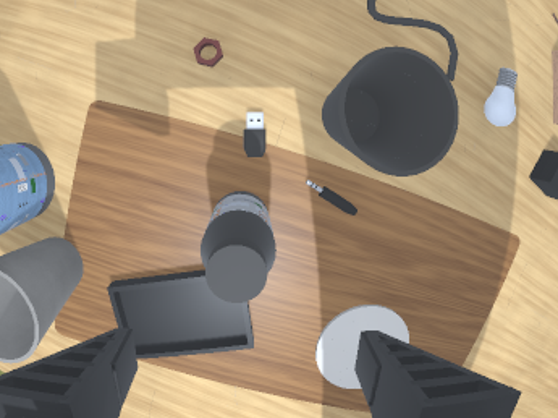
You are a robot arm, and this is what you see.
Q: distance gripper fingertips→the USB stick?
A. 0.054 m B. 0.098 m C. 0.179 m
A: C. 0.179 m
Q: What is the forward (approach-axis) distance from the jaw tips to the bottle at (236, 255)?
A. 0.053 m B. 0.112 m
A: A. 0.053 m
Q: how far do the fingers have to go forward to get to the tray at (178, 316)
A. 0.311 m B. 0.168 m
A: B. 0.168 m
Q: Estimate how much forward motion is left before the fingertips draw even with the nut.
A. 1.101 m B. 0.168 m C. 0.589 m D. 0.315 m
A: B. 0.168 m
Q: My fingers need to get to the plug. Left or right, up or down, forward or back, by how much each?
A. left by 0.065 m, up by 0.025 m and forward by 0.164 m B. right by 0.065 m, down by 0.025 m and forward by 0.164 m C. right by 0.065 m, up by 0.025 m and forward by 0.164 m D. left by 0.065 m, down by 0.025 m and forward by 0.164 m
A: C. right by 0.065 m, up by 0.025 m and forward by 0.164 m
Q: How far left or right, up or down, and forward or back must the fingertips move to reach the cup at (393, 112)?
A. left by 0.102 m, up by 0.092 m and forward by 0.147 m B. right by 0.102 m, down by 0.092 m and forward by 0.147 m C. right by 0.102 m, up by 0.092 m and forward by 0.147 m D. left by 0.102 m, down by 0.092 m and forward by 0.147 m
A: C. right by 0.102 m, up by 0.092 m and forward by 0.147 m
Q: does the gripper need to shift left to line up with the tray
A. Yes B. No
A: A. Yes
